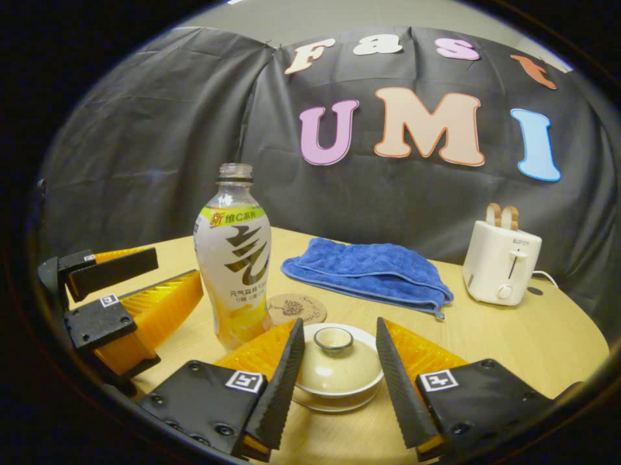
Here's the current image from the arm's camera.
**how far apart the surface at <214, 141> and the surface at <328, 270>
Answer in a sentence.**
The distance is about 827 mm.

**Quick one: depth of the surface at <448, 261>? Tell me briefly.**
Estimated at 537 mm.

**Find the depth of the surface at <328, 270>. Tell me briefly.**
Somewhere near 399 mm.

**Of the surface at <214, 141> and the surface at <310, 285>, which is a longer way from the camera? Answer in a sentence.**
The surface at <214, 141> is further away.

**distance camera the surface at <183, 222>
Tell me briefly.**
Around 765 mm.

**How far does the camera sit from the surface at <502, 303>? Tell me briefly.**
About 243 mm.

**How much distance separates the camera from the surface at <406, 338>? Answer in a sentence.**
The surface at <406, 338> sits about 103 mm away.

